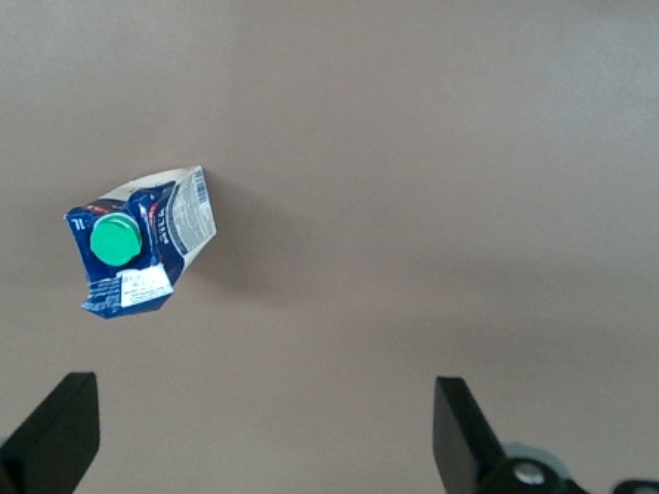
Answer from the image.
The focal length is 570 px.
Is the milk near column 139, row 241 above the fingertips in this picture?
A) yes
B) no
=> A) yes
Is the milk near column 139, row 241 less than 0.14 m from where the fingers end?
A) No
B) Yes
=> A) No
